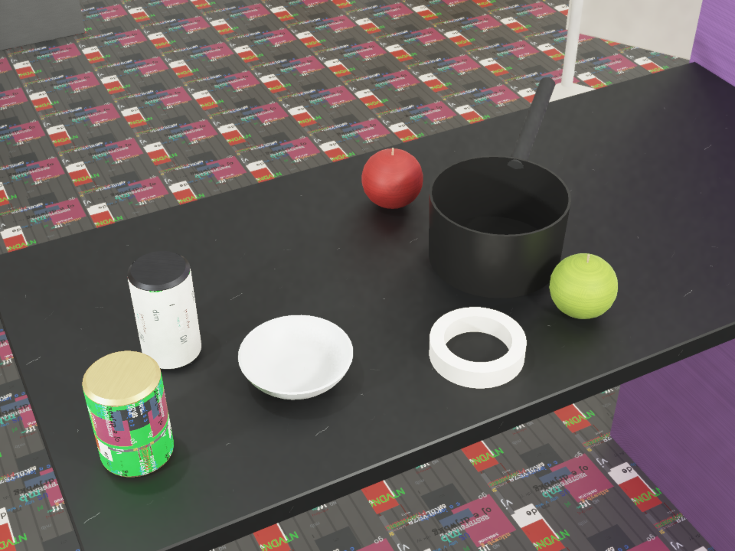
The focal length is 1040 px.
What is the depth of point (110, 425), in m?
0.982
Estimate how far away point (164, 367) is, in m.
1.144
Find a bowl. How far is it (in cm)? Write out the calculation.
Pixel: (295, 357)
Endpoints: (238, 357), (352, 357)
Span in pixels = 352 − 238 = 114 px
Actual span ≈ 12.4 cm
Depth = focal length × actual span / span in pixels = 1040 × 12.4 / 114 = 113.1 cm
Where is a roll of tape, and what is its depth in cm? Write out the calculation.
Pixel: (476, 370)
Endpoints: (430, 343), (524, 351)
Span in pixels = √((524 − 430)² + (351 − 343)²) = 94 px
Actual span ≈ 10.4 cm
Depth = focal length × actual span / span in pixels = 1040 × 10.4 / 94 = 115.1 cm
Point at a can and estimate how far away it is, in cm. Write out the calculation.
Pixel: (165, 308)
Endpoints: (155, 252), (175, 368)
Span in pixels = √((175 − 155)² + (368 − 252)²) = 118 px
Actual span ≈ 13.2 cm
Depth = focal length × actual span / span in pixels = 1040 × 13.2 / 118 = 116.3 cm
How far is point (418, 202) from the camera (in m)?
1.399
